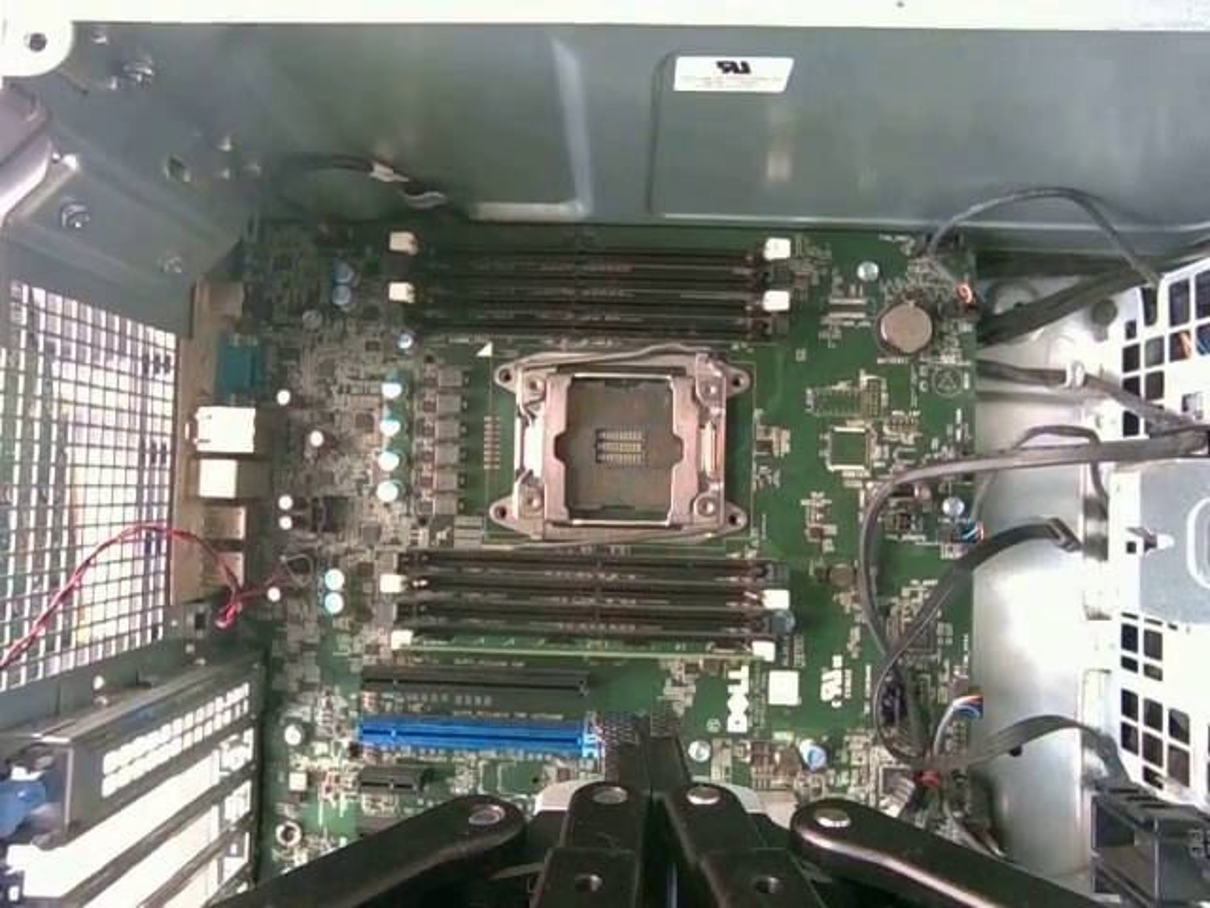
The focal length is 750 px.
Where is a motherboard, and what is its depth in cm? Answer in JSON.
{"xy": [573, 462], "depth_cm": 30.3}
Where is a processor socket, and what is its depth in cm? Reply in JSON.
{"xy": [619, 436], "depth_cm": 30.4}
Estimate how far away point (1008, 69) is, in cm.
19.0
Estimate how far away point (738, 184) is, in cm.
27.1
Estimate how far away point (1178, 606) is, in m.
0.216
